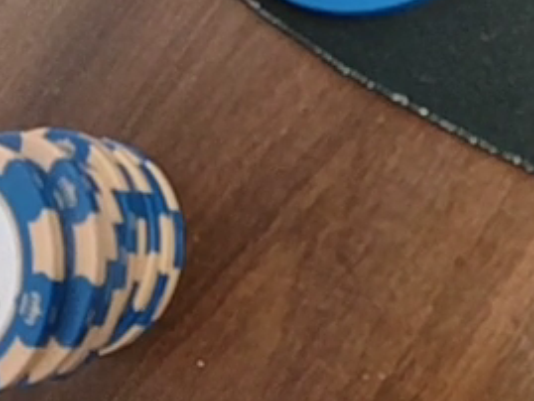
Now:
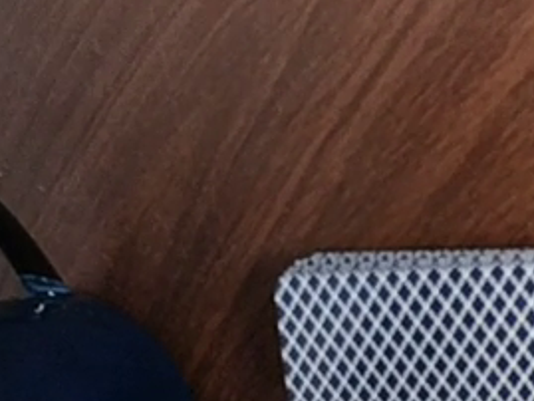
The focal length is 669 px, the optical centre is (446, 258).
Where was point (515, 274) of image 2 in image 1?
out of view
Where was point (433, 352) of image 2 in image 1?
out of view
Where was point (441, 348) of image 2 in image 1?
out of view
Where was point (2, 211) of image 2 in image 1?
out of view
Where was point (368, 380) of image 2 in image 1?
out of view
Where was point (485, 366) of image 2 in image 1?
out of view
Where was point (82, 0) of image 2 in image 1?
out of view
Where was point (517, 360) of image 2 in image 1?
out of view
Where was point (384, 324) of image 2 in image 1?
out of view
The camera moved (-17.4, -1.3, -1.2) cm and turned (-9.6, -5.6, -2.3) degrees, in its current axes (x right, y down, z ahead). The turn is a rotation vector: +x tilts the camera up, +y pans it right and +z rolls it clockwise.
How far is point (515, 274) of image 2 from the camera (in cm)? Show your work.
Same point in image 1: out of view, so can't triangulate
Depth by eye ≈ 13.4 cm
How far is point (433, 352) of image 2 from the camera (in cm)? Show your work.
Same point in image 1: out of view, so can't triangulate
Depth by eye ≈ 13.8 cm
